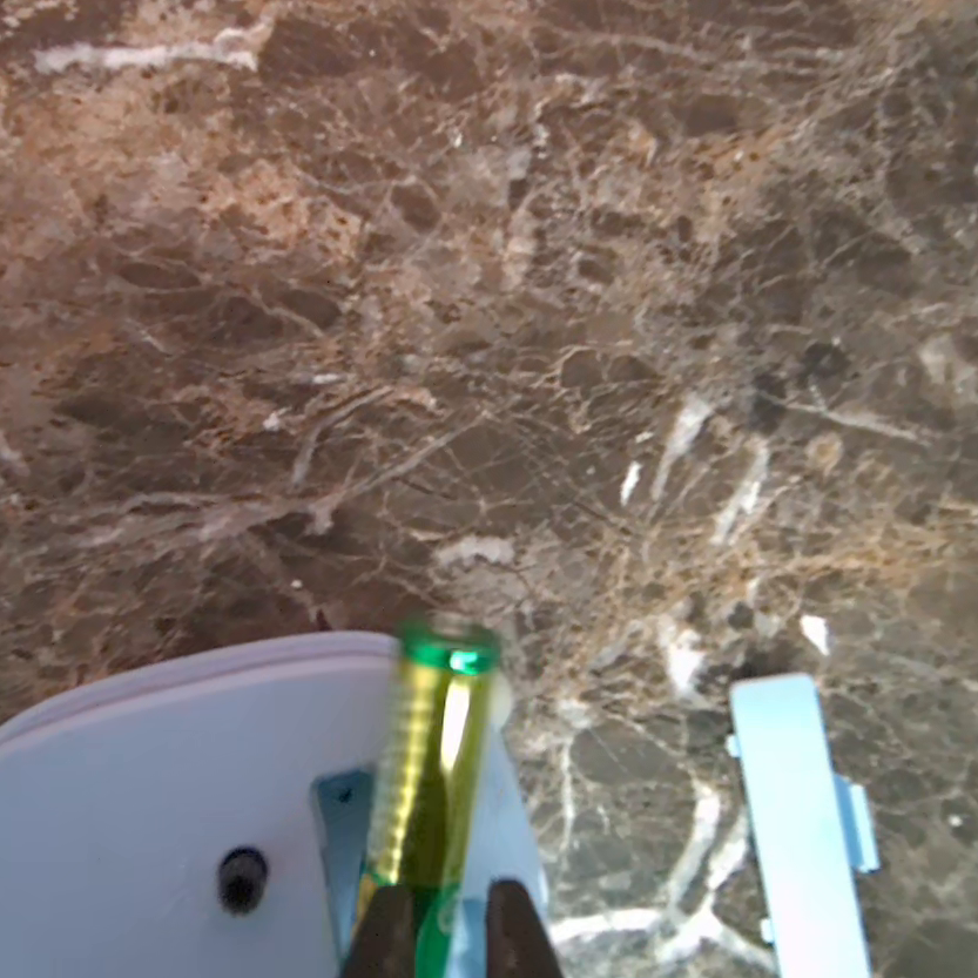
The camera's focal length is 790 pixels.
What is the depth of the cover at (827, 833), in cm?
15.0
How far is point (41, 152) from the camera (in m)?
0.15
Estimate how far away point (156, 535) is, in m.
0.15
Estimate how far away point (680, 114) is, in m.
0.18
